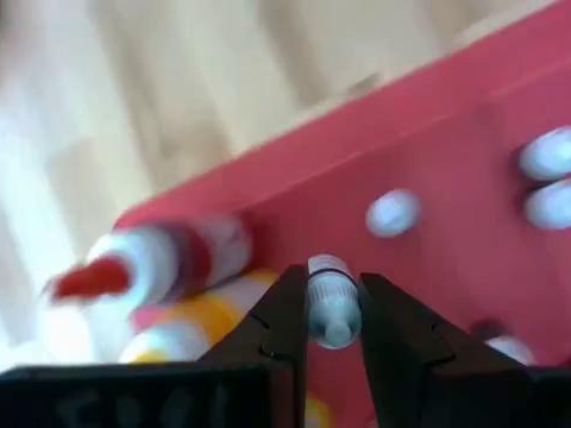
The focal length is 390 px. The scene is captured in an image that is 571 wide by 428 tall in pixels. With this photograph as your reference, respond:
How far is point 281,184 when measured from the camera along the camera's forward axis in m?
0.212

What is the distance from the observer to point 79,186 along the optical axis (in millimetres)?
257

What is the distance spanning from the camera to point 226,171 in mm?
223

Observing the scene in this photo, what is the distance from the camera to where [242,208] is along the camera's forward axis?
0.220 metres

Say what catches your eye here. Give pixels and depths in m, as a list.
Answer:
- tray floor [477, 274]: 0.183 m

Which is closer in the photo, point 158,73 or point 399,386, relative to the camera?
point 399,386

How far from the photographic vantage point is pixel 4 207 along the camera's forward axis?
279mm

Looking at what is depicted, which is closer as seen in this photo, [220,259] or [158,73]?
[220,259]

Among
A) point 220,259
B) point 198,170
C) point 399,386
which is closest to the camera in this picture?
point 399,386

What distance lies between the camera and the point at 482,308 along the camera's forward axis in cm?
18.3

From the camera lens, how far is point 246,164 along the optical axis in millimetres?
219

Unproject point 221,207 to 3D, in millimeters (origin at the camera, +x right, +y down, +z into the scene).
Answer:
(-36, -4, 224)

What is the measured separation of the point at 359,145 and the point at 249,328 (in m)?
0.148

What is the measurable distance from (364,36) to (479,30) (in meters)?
0.055

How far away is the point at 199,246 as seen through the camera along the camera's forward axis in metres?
0.152

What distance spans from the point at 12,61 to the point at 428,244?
29.6cm

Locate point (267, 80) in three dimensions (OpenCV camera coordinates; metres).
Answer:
(-0.010, -0.074, 0.213)

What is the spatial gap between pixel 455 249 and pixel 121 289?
14.9 cm
